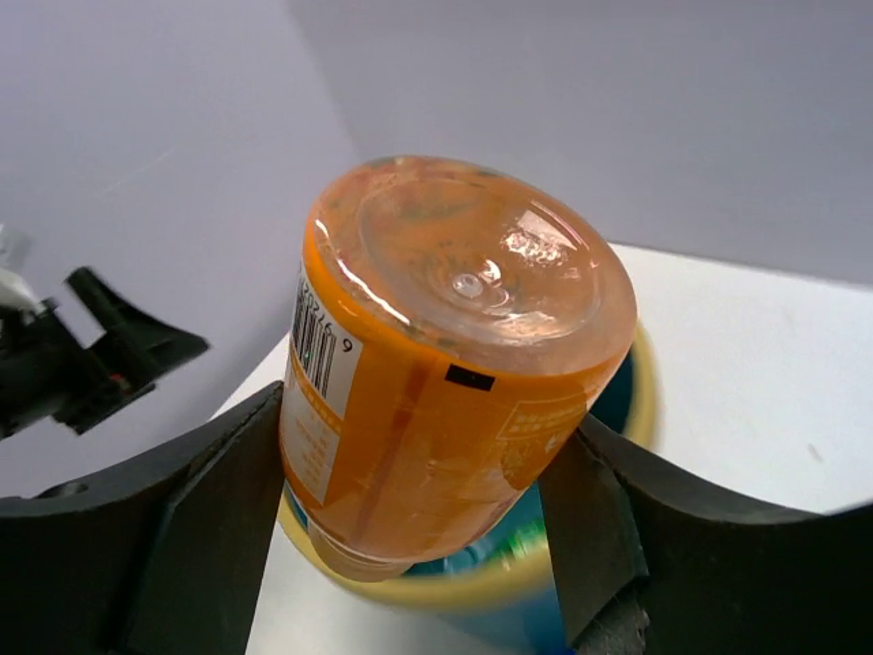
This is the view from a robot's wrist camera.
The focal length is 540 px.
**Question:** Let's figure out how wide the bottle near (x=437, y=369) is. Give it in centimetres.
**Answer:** 5.5 cm.

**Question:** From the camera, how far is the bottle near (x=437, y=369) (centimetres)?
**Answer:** 7.7 cm.

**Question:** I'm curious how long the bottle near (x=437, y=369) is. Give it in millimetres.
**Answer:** 85 mm.

